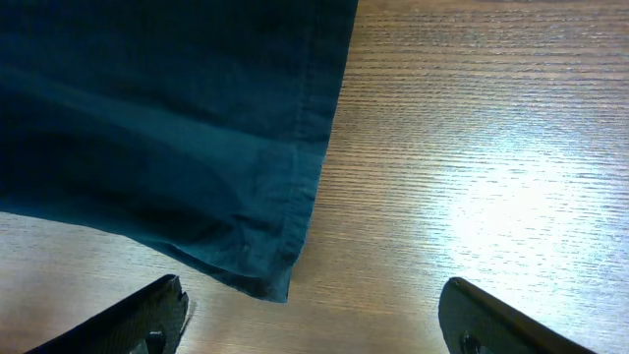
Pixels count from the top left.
Tell me which way, left or right, the TCP should go for the navy fabric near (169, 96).
Answer:
Left.
How far ahead of your fingertips is the navy fabric, counting only the way the gripper faces?
Answer:
8.7 cm.
camera view, up or down, to get the fingers pointed at the navy fabric
Answer:
Up.
